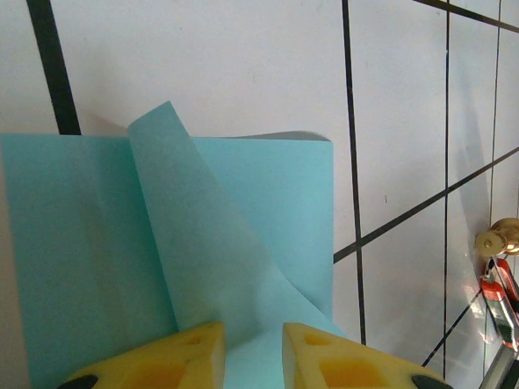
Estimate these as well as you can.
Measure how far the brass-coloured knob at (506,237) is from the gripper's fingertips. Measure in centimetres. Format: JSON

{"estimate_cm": 25.5}

